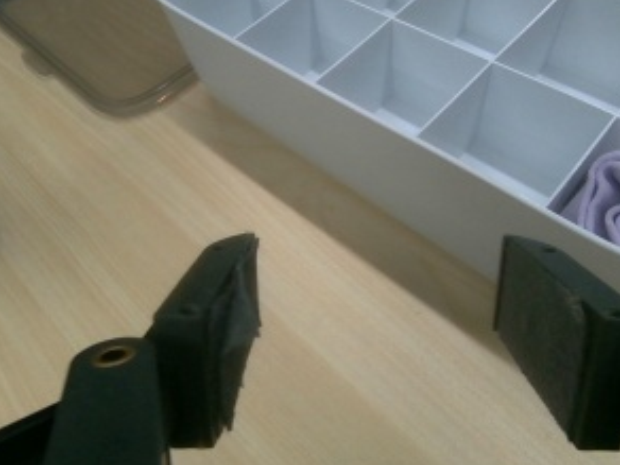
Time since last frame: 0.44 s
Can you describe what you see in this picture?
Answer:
Two dark gripper fingers are over a light wood-grain surface, near a white divided organizer with a rolled piece of purple fabric in one compartment and a translucent brownish item at the top left.
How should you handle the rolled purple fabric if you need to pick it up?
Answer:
Pinch it gently from above and lift it straight up so that it doesn't unroll or snag on the dividers.
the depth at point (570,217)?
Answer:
17 cm
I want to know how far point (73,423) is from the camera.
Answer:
5 cm
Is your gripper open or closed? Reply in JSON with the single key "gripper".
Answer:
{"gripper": "open"}
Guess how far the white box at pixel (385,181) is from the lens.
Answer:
21 cm
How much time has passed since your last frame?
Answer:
0.44 seconds have passed since the last frame.
